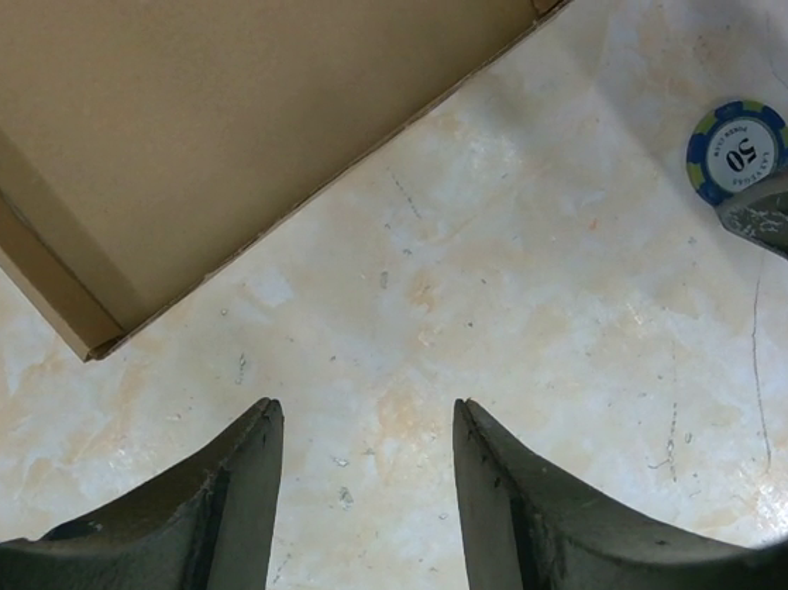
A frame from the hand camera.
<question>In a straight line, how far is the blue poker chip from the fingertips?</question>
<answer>About 7.2 in</answer>
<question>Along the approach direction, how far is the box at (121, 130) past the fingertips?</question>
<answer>About 4.3 in</answer>
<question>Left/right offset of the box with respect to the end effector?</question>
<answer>3.4 in left</answer>
